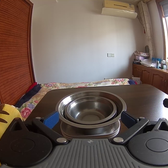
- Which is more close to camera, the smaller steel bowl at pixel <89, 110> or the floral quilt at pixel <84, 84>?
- the smaller steel bowl
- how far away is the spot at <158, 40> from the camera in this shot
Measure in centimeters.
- 150.9 centimeters
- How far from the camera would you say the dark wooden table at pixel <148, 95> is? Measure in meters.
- 0.418 meters
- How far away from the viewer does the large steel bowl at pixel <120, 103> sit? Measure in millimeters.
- 214 millimeters
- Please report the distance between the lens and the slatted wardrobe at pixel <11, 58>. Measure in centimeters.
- 77.5 centimeters
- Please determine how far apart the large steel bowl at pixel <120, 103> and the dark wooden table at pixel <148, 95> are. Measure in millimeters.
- 317 millimeters
